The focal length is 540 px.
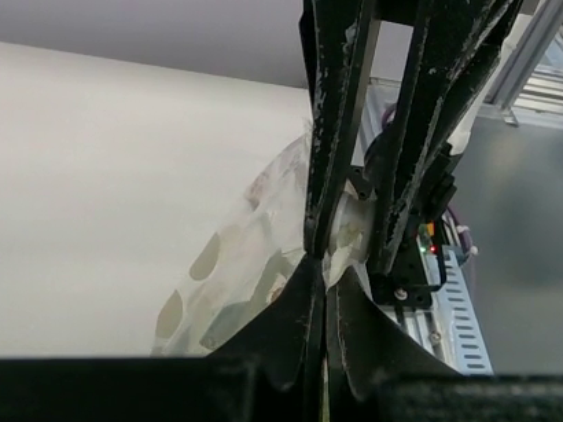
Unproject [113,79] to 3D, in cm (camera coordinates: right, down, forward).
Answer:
(-21.2, -16.7, 69.2)

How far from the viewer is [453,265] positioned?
0.584 m

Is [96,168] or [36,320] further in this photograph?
[96,168]

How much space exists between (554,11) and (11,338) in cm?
76.6

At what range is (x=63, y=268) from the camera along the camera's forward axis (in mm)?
495

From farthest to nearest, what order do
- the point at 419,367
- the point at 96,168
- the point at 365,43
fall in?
the point at 96,168, the point at 365,43, the point at 419,367

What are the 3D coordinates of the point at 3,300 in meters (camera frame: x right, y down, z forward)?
(-0.231, 0.074, 0.464)

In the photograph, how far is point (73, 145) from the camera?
0.600m

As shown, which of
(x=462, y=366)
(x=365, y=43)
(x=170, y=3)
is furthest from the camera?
(x=170, y=3)

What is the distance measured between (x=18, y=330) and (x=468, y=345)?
40.2 centimetres

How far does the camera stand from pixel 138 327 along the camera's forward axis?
1.537ft

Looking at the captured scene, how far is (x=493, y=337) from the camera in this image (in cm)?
52.9

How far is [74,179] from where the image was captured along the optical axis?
56.8 cm

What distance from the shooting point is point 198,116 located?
2.217ft

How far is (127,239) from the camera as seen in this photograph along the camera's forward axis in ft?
1.733

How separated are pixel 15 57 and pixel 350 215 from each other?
682 mm

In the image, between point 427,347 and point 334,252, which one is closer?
point 334,252

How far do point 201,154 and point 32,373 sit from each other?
0.604m

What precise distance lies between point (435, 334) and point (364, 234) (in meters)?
0.428

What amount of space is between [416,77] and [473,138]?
27.69 inches

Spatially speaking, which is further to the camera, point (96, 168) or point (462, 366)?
point (96, 168)

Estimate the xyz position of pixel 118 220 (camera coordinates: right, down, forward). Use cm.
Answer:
(-15.9, 0.9, 54.2)

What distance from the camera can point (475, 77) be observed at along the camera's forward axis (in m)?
0.141
